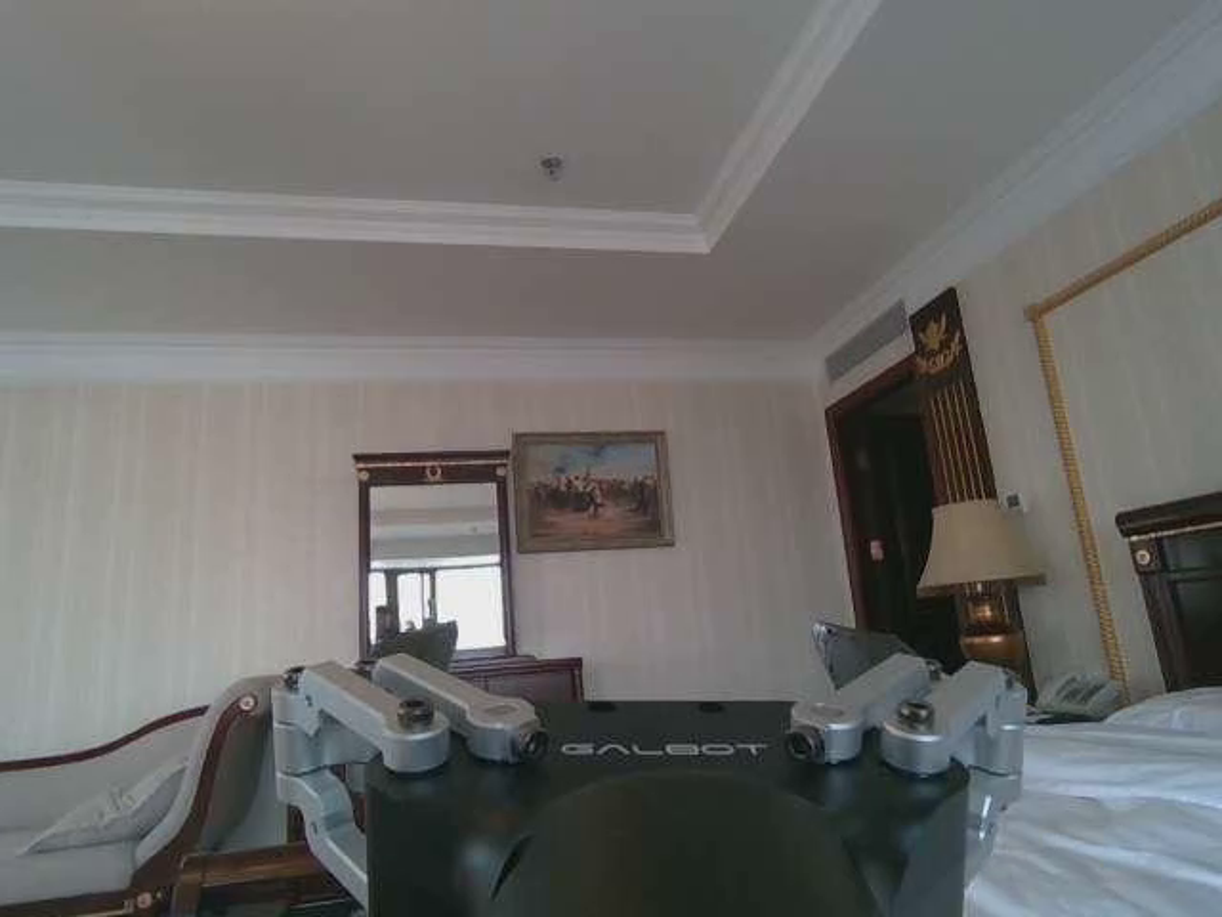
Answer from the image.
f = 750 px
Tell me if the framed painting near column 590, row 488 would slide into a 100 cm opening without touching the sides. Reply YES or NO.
YES
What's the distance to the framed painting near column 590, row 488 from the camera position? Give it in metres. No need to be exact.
roughly 3.77 m
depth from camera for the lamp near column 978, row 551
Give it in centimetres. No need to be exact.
roughly 260 cm
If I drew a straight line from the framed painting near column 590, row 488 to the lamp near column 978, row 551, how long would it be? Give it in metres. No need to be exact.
roughly 1.81 m
